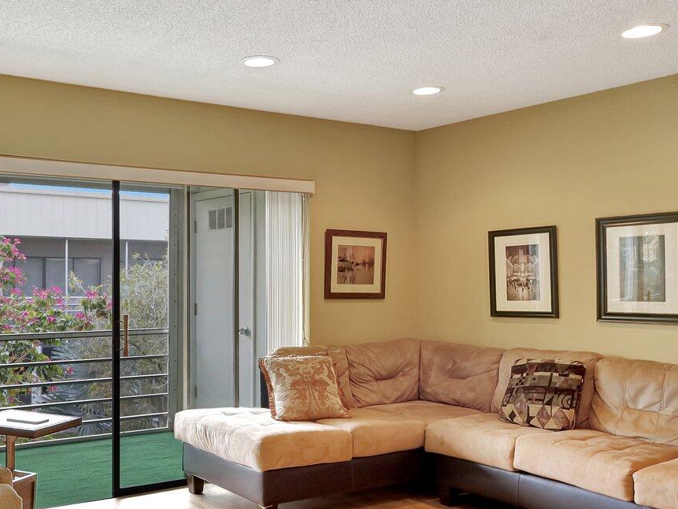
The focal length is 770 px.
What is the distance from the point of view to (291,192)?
5.77 metres

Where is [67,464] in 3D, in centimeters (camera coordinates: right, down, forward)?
(-191, 149, 516)

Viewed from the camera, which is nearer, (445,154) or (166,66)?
(166,66)

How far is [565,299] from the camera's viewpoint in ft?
18.5

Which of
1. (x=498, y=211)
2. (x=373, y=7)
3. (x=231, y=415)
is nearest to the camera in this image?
(x=373, y=7)

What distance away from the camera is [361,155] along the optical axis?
20.6ft

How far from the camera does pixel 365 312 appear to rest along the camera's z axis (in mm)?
6235

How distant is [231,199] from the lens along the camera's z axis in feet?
18.2

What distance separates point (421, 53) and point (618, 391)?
2.37m

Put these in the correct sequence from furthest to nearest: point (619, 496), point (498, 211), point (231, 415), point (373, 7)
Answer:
1. point (498, 211)
2. point (231, 415)
3. point (619, 496)
4. point (373, 7)

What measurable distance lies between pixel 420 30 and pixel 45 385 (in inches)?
119

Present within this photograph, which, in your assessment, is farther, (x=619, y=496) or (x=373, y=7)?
(x=619, y=496)

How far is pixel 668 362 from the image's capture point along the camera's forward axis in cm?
512

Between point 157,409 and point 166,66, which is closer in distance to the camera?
point 166,66

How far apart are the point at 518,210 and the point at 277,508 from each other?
273 centimetres

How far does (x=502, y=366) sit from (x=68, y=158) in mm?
3216

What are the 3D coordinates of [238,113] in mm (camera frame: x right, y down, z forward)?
(-730, -1000, 5528)

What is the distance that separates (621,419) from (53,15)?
155 inches

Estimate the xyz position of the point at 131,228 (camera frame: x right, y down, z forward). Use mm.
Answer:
(-1396, -175, 5036)

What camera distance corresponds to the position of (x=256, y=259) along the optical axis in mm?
5650

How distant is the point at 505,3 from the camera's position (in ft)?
11.9

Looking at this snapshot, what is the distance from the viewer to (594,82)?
5.23 meters

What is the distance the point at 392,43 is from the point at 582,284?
233 centimetres
